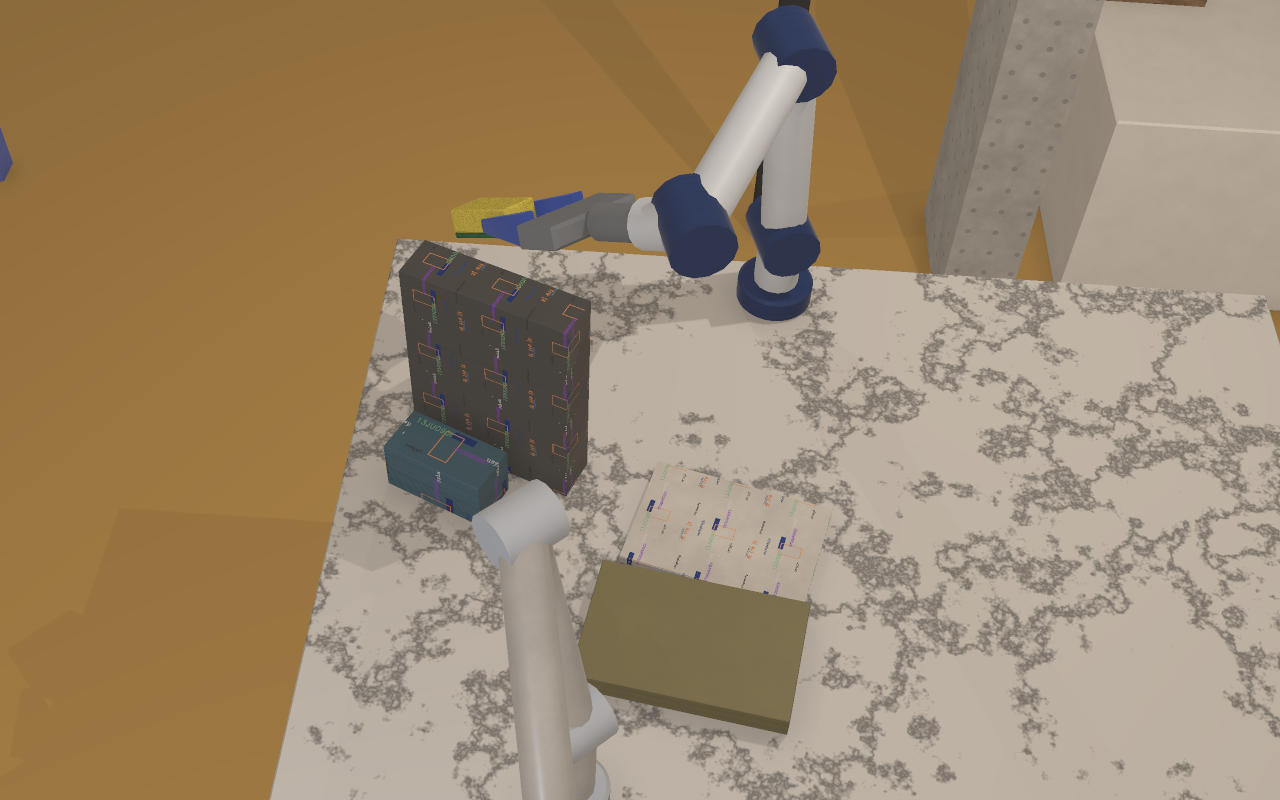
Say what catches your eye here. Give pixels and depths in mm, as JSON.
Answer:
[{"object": "book", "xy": [726, 533], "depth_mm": 1756}]

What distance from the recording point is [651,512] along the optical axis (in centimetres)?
177.1

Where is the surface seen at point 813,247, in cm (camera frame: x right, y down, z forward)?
(22.0, -19.3, 191.3)

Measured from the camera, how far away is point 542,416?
170.2cm

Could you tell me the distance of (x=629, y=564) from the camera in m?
1.734

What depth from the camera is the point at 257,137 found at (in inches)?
126.37

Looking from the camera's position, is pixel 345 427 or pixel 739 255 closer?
pixel 345 427

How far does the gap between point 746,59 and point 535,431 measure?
1946mm

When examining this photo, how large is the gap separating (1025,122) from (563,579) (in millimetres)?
1339

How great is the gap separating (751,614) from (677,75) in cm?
199.7

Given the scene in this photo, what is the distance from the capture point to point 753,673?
1.614 meters

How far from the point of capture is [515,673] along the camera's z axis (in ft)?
4.065

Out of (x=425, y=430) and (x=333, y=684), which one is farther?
(x=425, y=430)

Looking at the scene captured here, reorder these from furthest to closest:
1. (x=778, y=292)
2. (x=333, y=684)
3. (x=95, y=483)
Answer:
(x=95, y=483)
(x=778, y=292)
(x=333, y=684)

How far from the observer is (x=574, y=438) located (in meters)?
1.740

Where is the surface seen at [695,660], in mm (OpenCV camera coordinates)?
(60, 280, 1622)

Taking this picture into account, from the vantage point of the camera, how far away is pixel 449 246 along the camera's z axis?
2065 millimetres

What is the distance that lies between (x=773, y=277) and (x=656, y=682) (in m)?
0.603
